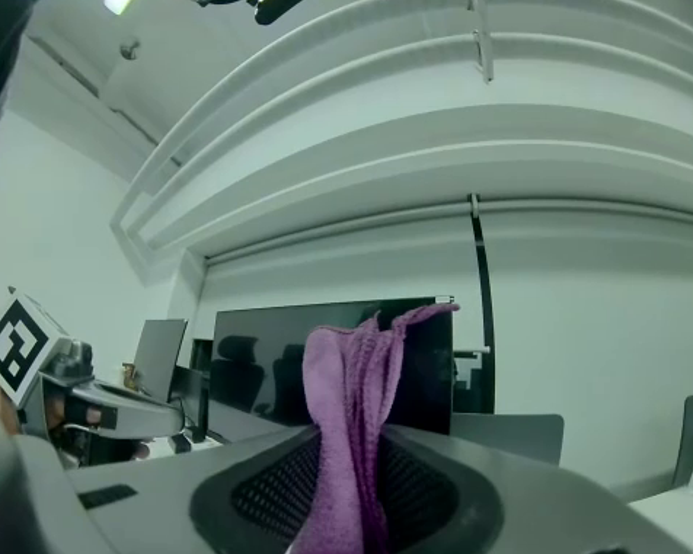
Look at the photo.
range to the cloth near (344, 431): 89 mm
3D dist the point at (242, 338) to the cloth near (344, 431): 485 mm
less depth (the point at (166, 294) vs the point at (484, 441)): the point at (484, 441)
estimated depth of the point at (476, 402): 568 mm
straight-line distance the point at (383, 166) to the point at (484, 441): 938 mm
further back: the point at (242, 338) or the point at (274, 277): the point at (274, 277)
